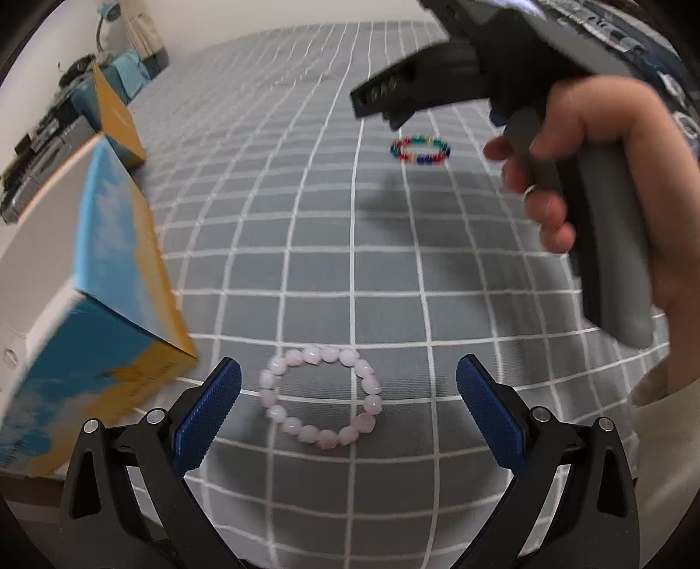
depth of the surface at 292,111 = 35.3 centimetres.
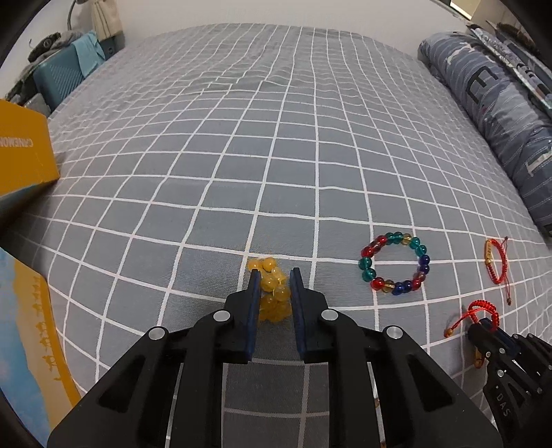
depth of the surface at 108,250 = 14.1 centimetres.
